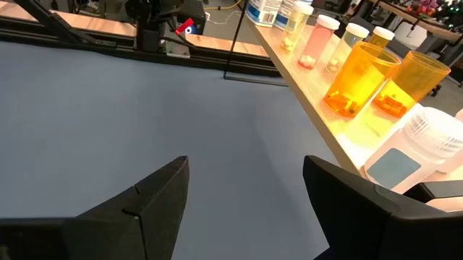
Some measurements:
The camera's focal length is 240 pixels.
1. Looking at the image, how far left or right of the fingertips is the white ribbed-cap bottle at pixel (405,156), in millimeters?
Right: 107 mm.
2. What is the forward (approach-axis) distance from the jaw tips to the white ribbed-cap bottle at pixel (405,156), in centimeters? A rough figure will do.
4 cm.
